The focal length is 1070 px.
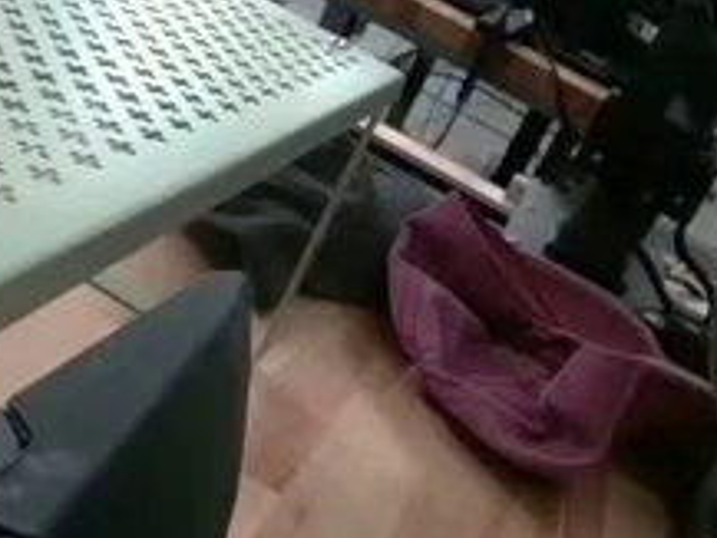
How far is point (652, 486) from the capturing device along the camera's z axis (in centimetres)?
53.7

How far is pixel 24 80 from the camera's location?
22.5 cm

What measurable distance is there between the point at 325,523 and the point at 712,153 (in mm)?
409

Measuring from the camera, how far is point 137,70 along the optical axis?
25.8cm

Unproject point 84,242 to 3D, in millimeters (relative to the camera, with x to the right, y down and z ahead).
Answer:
(-48, -5, 187)

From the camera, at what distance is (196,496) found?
0.089m

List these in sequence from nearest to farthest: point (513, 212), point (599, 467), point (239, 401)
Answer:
point (239, 401) < point (599, 467) < point (513, 212)

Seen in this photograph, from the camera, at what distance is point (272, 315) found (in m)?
0.501

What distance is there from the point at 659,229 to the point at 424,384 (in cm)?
35.2

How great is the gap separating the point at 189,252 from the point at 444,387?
14.1 cm

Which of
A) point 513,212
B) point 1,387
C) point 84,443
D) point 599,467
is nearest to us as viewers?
point 84,443

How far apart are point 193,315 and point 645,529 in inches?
17.43

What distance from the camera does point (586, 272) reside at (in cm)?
74.3

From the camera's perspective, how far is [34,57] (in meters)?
0.237

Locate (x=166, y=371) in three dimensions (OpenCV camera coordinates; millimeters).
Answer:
(-14, 8, 82)

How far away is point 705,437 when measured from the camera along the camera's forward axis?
0.564 m

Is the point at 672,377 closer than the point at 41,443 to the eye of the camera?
No

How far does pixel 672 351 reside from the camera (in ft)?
2.367

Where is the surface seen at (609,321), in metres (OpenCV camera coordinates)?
(0.150, 0.031, 0.644)

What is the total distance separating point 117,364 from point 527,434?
0.454 metres

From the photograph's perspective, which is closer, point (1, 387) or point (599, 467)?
point (1, 387)

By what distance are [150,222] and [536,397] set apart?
381 mm

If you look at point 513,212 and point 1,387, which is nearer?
point 1,387
